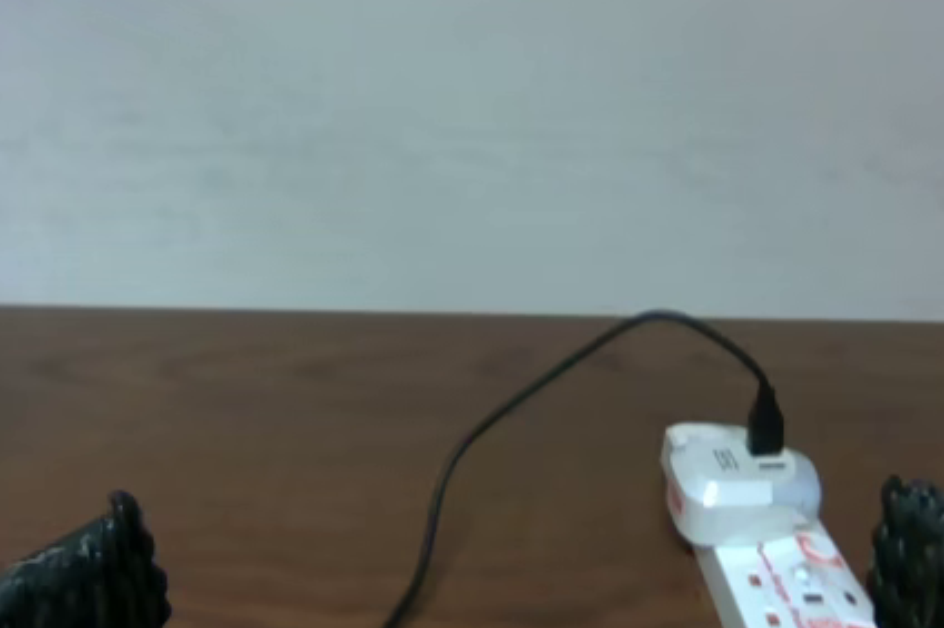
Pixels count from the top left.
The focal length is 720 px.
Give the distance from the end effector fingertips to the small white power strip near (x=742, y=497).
26.6 centimetres.
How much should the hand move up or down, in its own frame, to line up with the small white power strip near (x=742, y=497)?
Down: 14.6 centimetres.
